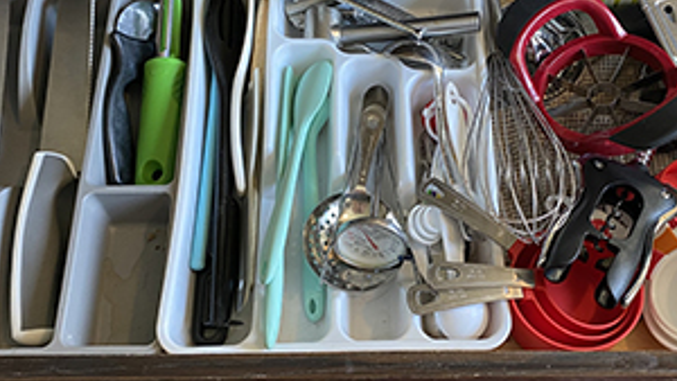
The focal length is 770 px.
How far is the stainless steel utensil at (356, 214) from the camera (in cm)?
61.9
